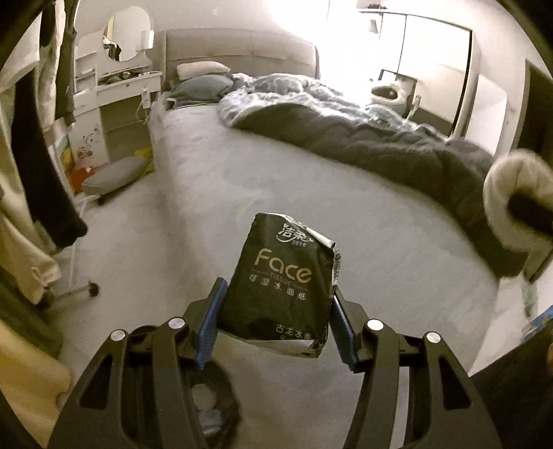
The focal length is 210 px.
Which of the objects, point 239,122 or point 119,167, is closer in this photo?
point 239,122

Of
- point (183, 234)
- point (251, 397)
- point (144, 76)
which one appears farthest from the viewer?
point (144, 76)

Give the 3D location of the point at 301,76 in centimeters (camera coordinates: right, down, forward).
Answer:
(21.9, -122.0, 137.5)

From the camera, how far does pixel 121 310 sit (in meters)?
0.540

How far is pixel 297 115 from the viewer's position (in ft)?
1.575

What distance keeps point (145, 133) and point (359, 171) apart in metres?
1.629

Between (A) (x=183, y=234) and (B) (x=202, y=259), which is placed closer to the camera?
(B) (x=202, y=259)

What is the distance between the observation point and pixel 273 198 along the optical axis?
0.318 m

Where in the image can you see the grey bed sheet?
(242, 193)

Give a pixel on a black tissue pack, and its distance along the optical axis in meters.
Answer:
(280,276), 0.103 meters

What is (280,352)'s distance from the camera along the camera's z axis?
0.087m

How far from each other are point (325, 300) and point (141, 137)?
1806mm

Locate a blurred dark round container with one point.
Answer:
[211, 404]

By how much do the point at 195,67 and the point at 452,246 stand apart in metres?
1.580

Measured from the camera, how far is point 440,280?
0.214 metres

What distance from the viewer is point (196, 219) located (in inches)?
11.74

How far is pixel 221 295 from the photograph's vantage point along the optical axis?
0.329 ft

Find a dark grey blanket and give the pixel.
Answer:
(380, 138)

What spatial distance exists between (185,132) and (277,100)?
0.642 m

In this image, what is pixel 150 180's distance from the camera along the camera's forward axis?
1139 mm

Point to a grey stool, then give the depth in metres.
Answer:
(114, 176), 0.970 metres

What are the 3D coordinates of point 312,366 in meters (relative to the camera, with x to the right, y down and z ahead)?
(0.032, 0.117, 0.150)
